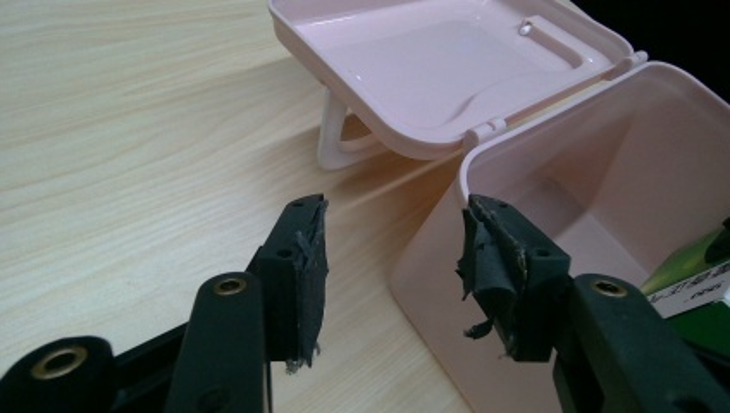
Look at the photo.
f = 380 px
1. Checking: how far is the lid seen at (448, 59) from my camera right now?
Seen from the camera, the lid seen at (448, 59) lies at a depth of 25.8 cm.
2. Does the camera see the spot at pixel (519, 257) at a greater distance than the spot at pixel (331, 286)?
No
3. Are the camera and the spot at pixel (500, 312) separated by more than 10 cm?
No
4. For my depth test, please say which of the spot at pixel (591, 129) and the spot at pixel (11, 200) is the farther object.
Of the two, the spot at pixel (591, 129) and the spot at pixel (11, 200), the farther is the spot at pixel (591, 129).
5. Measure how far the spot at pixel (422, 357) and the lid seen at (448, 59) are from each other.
A straight line from the spot at pixel (422, 357) to the lid seen at (448, 59) would be 20.1 cm long.
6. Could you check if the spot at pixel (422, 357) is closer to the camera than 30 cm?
Yes
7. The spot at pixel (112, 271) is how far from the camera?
The camera sees the spot at pixel (112, 271) at a depth of 22.6 cm.
